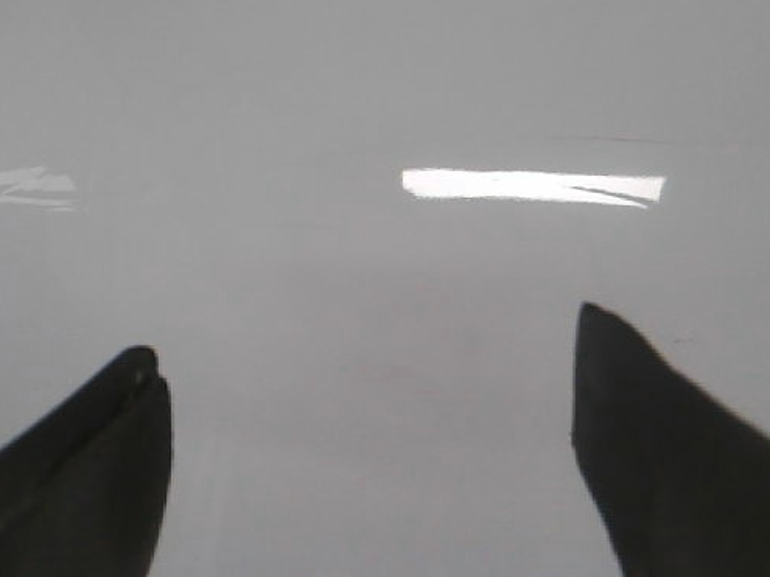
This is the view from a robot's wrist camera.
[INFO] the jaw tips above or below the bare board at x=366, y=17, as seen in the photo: below
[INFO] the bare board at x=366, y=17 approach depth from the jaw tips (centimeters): 31.7
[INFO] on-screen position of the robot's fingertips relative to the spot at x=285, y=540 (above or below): above
